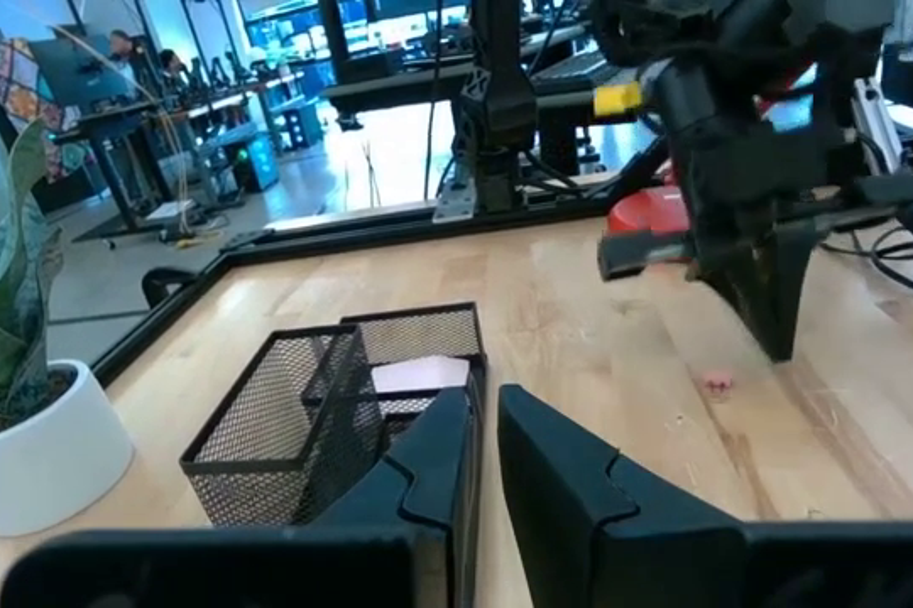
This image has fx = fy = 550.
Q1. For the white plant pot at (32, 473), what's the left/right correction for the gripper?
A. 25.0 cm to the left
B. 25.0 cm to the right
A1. A

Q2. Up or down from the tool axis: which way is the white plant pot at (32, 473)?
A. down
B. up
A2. A

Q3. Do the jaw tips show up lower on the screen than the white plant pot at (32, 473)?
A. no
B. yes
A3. A

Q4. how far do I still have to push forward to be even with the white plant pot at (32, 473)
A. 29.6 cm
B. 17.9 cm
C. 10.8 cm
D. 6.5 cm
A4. B

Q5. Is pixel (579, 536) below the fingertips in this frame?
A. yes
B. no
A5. A

